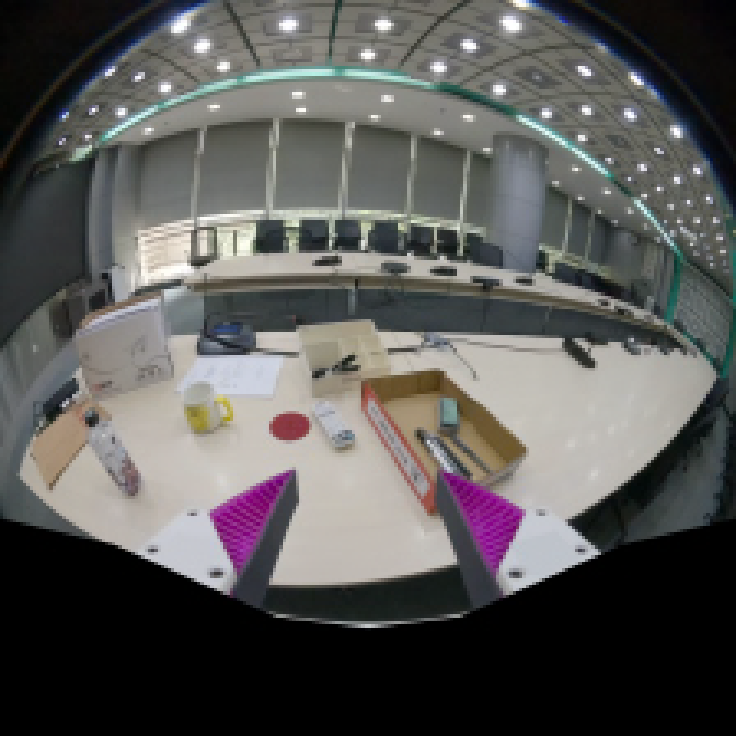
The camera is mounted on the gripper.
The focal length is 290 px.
Operator: What's the z-distance of pixel (300, 520) from the camera in mm?
Robot: 415
Operator: Find the distance between pixel (303, 264) and the camera. Report lengths in mm.
Robot: 2123
Operator: What's the depth of the yellow cup at (208, 409) in this frame in mm?
Robot: 530
Operator: Has the long pale table at (560, 445) got more than 1000 millimeters of space between it and the camera? (yes/no)
Robot: No.
Operator: What is the direct line distance between the white box at (126, 346) and the open cardboard box at (438, 428) in mm?
Robot: 854
Operator: Find the depth of pixel (602, 435). Report lengths in mm.
Robot: 625
Operator: Under 400 millimeters from the camera, the white box at (126, 346)? (yes/no)
Robot: No.
